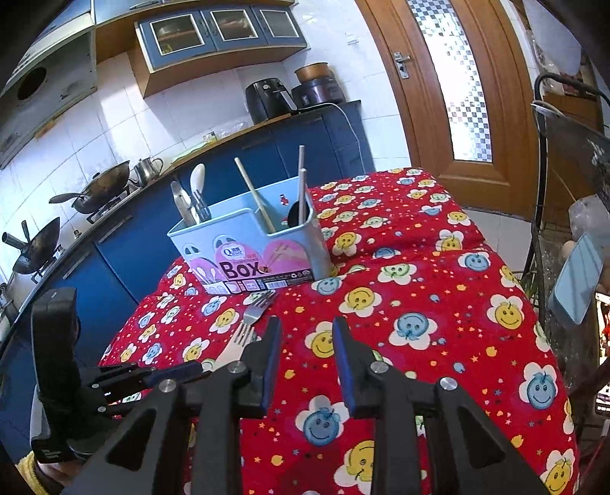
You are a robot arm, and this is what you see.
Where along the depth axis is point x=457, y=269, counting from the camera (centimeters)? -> 20
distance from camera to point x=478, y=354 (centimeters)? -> 13
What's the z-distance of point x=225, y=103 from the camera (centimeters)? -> 117
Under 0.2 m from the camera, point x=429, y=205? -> no
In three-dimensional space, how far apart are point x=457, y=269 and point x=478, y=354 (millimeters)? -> 98
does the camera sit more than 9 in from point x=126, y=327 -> yes
